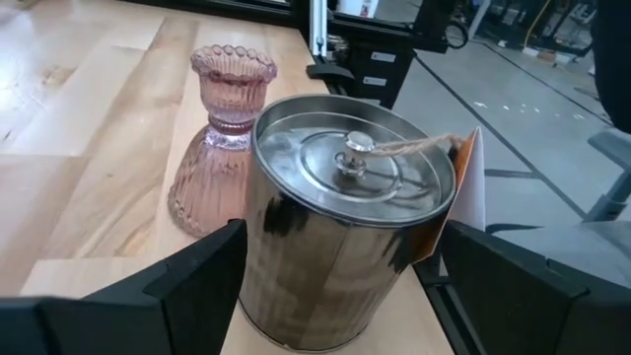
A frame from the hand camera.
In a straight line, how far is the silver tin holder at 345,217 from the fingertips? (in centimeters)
Something like 1.6 cm.
